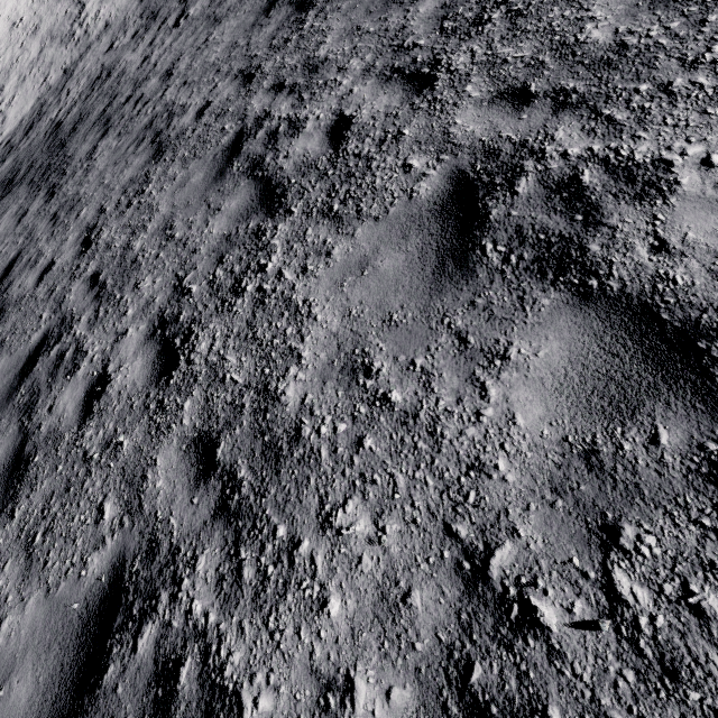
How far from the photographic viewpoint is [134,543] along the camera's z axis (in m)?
2.72

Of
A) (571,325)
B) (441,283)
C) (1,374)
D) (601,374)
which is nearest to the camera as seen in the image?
(601,374)

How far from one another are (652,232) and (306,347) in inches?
95.0

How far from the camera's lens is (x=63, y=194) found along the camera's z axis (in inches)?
322

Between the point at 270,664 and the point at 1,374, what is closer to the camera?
the point at 270,664

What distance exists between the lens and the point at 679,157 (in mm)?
2322

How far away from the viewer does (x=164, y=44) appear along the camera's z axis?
10.8 metres

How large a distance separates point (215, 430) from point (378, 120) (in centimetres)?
372

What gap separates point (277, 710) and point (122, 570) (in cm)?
157

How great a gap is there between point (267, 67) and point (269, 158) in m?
3.01

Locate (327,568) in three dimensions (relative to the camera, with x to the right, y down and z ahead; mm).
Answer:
(-183, 1199, 2057)

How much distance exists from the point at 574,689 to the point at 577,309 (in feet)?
5.98

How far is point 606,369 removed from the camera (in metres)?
1.93

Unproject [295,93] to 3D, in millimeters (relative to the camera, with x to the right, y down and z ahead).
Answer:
(-940, -3935, 5324)

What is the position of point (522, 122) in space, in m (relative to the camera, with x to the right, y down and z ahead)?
(1.40, -2.02, 3.07)

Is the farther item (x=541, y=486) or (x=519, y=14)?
(x=519, y=14)

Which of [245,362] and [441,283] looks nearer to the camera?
[441,283]

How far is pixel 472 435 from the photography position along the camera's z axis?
2059 millimetres

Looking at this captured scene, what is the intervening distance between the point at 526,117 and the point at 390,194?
129cm

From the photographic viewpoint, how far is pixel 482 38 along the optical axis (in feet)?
12.9

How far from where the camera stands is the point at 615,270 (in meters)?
2.15

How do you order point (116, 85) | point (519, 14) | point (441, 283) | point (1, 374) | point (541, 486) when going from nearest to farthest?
1. point (541, 486)
2. point (441, 283)
3. point (519, 14)
4. point (1, 374)
5. point (116, 85)

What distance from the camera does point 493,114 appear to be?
10.7 ft
